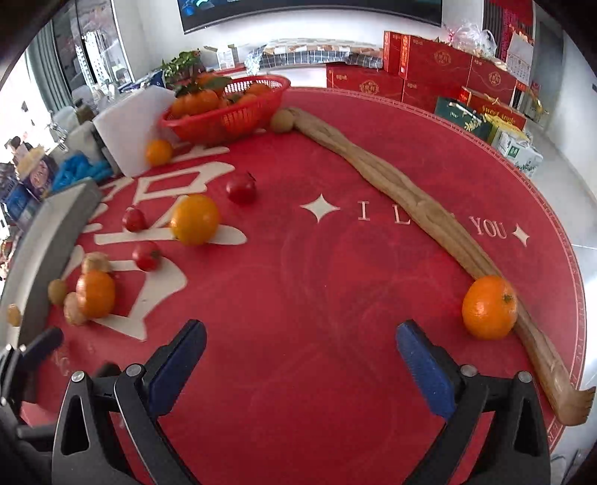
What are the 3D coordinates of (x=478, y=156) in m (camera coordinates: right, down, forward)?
(0.221, -0.124, 0.204)

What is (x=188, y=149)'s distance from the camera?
237 millimetres

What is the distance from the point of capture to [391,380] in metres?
0.097

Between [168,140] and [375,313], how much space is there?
0.304 metres

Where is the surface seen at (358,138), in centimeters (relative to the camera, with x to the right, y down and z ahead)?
(6.2, -12.4, 21.7)

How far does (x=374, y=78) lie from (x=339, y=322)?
1.305 metres

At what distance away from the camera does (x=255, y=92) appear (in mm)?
230

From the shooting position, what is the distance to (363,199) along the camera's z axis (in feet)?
0.543

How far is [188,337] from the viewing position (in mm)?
89

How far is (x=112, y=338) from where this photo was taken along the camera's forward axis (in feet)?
0.375

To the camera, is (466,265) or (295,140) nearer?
(466,265)

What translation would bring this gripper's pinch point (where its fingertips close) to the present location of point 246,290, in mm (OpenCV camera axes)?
(-33, -16, 2)

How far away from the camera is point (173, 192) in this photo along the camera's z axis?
19.1 centimetres

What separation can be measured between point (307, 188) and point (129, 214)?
0.155 meters

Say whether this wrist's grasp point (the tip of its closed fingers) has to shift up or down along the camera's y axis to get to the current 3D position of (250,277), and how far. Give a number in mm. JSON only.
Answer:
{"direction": "up", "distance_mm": 23}

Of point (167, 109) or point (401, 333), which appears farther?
point (167, 109)

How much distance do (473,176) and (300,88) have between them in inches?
12.60

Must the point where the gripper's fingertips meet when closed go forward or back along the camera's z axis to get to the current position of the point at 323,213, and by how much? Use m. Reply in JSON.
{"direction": "forward", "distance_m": 0.030}

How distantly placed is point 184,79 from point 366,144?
184.0 centimetres

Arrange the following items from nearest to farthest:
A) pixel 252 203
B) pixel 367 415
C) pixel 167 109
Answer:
pixel 367 415 < pixel 252 203 < pixel 167 109

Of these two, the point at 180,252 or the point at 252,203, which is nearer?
the point at 180,252

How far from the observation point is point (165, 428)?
85 mm

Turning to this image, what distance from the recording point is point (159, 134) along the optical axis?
21.7 centimetres

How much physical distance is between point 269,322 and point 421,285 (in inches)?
3.57

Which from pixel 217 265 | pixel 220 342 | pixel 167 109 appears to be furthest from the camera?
pixel 167 109

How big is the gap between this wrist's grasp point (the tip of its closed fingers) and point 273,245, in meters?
0.050

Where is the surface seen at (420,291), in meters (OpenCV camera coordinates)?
(0.071, 0.021, 0.122)
